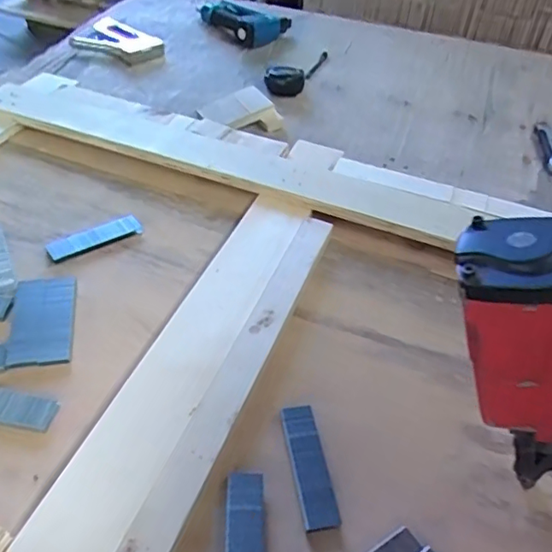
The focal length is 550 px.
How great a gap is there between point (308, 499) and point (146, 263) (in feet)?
1.026

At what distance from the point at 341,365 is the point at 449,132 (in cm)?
51.4

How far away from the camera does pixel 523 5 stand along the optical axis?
61.21 inches

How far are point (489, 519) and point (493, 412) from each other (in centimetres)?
11.4

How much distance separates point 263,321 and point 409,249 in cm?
22.1

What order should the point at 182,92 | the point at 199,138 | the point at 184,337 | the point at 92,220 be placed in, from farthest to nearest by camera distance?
the point at 182,92 > the point at 199,138 > the point at 92,220 > the point at 184,337

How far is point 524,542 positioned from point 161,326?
37.0 centimetres

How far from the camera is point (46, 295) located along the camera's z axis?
564 millimetres

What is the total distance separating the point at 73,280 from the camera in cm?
58.0

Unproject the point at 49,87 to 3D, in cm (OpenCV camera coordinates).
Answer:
(-33.8, -28.2, 81.7)

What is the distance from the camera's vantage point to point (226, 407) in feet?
1.563

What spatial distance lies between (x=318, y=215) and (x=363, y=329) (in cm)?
16.8

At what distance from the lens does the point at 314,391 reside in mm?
511

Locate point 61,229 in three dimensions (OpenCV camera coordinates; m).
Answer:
(-0.251, -0.054, 0.638)

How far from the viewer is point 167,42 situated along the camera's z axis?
1.047m

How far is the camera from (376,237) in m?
0.661

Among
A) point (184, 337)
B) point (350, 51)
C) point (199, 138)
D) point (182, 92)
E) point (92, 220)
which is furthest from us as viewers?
point (350, 51)

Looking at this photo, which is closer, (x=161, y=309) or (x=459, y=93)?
(x=161, y=309)

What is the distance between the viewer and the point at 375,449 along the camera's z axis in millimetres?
478

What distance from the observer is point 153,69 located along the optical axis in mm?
970

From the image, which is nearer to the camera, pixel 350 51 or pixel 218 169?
pixel 218 169

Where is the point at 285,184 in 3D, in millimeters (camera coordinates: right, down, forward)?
(12, -113, 677)

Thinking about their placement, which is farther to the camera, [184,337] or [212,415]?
[184,337]
